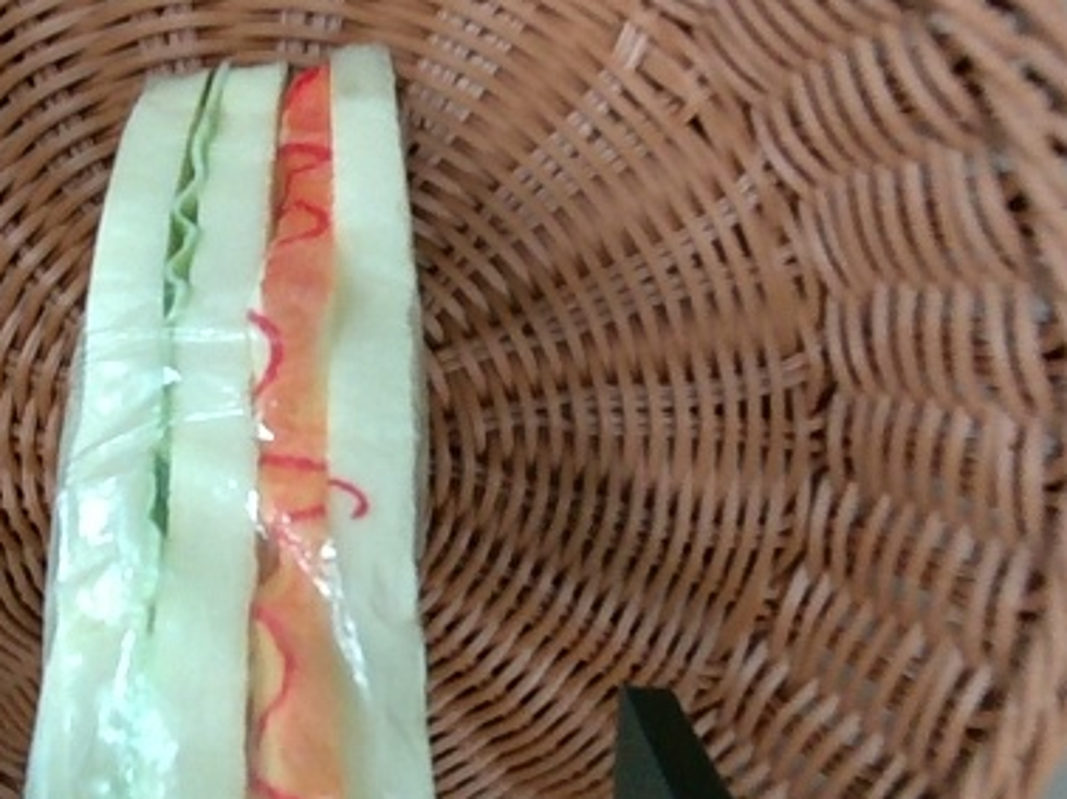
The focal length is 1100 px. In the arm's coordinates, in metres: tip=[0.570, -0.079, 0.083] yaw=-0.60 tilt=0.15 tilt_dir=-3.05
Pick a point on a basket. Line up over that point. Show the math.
Basket: at (786, 255)
Going straight down, the gripper lands at: (301, 704)
Offset right in the picture ~ 0.082 m
Offset up in the picture ~ 0.057 m
Picture right, in the arm's axes = (cos(yaw), sin(yaw)) = (cos(-0.60), sin(-0.60)) = (0.825, -0.565)
Picture up, in the arm's axes = (-sin(yaw), cos(yaw)) = (0.565, 0.825)
Move = offset right * picture right + offset up * picture up = 0.082 * (0.825, -0.565) + 0.057 * (0.565, 0.825) = (0.100, 0.001) m
Goal = tip + move = (0.570, -0.079) + (0.100, 0.001) = (0.670, -0.078) m
Distance to move = sqrt(0.100**2 + 0.001**2) = 0.100 m
Lined up to begin with (within 0.02 m)? 0.100 >= 0.02, so no
